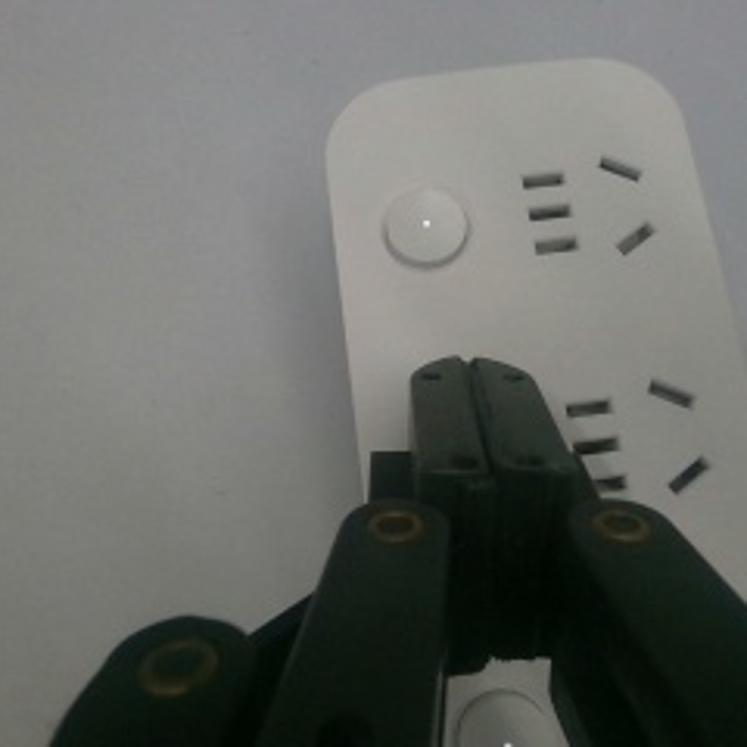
To protect a centred gripper from the white power strip, on which side should a bumper pad go, right or left?
Right
Suppose the round white button at [427, 228] slid a tiny bit left within the picture. Would its on-screen distance from the white power strip grow?
Yes
